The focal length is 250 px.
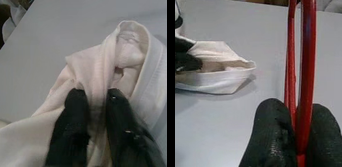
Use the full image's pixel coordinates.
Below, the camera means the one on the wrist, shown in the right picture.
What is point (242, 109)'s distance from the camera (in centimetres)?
29.1

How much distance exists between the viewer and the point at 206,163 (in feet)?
0.723

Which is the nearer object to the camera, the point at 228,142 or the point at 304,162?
the point at 304,162

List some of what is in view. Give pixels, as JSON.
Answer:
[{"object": "red bar", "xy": [308, 28]}]

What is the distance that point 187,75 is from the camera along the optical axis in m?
0.328

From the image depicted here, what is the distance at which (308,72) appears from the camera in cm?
6.7

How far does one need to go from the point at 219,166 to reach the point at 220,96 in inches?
4.45

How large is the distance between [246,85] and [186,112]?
0.089 meters

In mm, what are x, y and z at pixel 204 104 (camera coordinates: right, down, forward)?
(-64, 26, 299)

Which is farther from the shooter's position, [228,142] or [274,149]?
[228,142]

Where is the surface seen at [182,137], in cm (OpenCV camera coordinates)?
(-7.6, 5.5, 25.1)

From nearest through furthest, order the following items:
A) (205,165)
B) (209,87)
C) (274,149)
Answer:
(274,149), (205,165), (209,87)

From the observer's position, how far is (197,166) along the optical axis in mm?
218

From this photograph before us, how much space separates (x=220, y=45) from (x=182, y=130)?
137mm

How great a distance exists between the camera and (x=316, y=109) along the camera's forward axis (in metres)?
0.083

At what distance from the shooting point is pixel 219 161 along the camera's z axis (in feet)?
0.729

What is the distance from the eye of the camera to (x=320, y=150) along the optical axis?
0.063 metres
